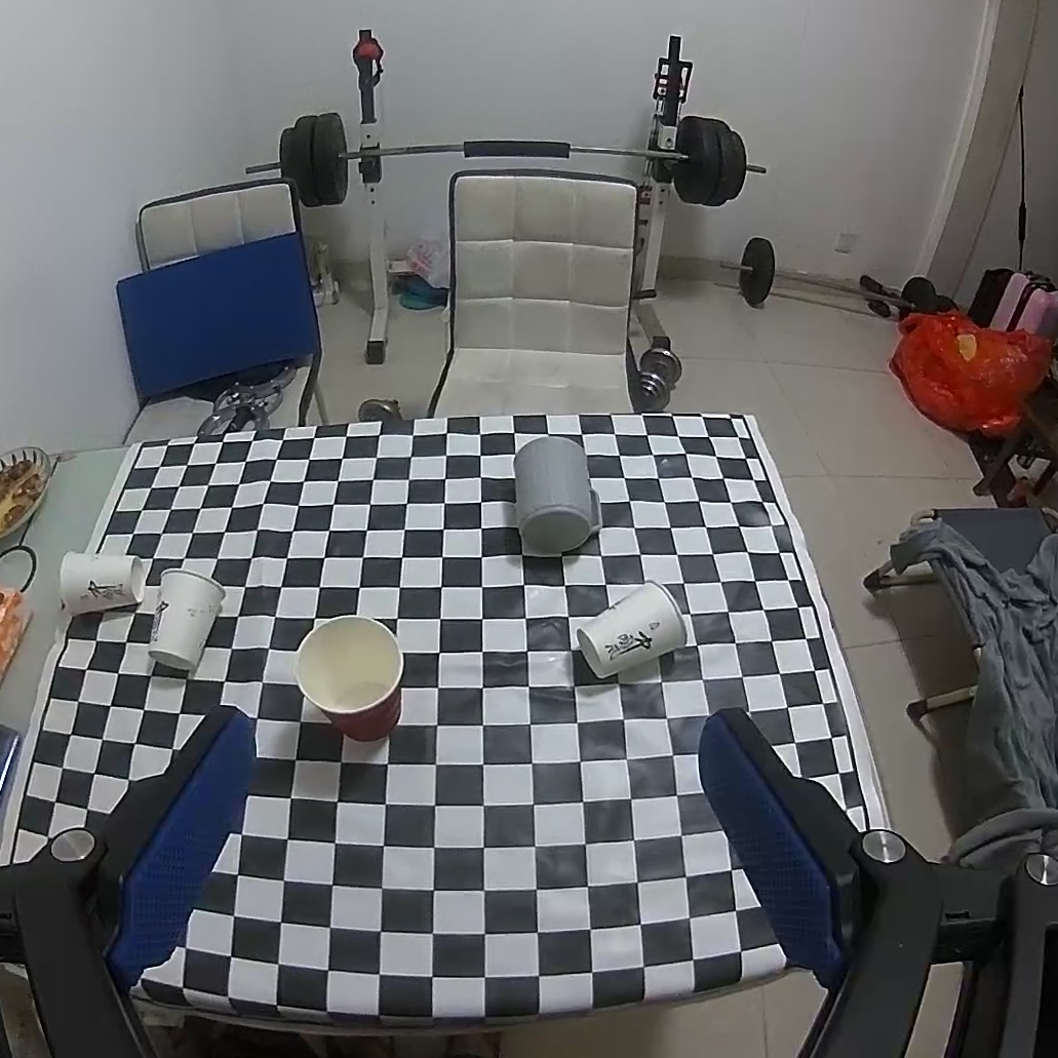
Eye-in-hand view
Query: If a caption for this image read 'the red cup at pixel (346, 668) is on the right, the grey cup at pixel (557, 510) is on the left', would the caption contain an error?
Result: yes
Query: Loading items starting from the right side of the image, is the red cup at pixel (346, 668) loaded before or after the grey cup at pixel (557, 510)?
Result: after
Query: Counting pixel columns from the left edge, does the small white cup at pixel (89, 580) come after the middle column?
Result: no
